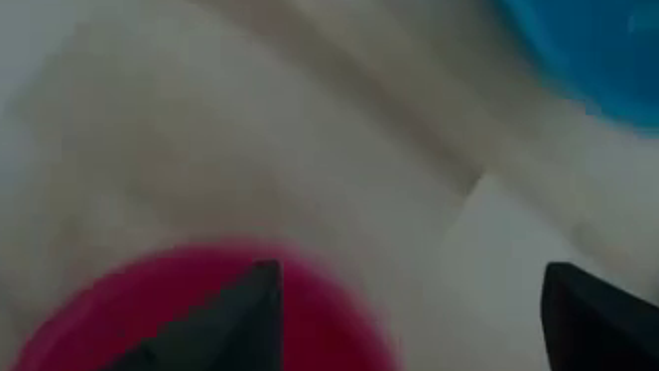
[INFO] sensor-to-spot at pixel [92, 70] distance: 22 cm
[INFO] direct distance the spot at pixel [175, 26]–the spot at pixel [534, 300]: 18 cm
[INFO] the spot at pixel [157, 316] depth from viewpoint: 19 cm
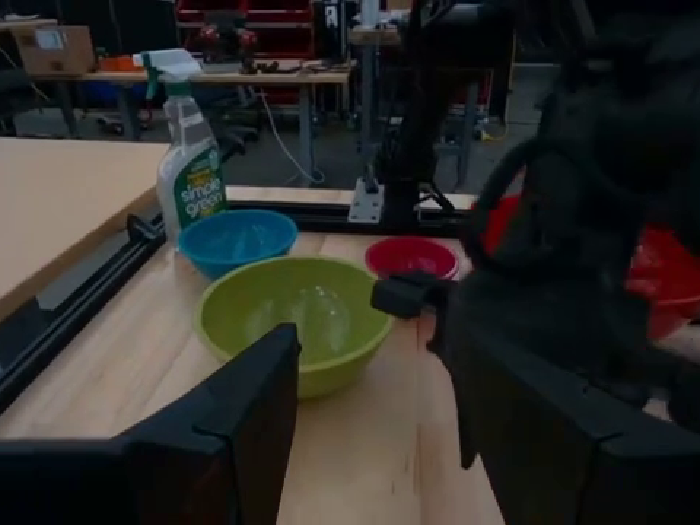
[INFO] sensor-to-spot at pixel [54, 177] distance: 87 cm
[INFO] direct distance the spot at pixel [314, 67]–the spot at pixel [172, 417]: 289 cm
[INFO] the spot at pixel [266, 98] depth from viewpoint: 344 cm
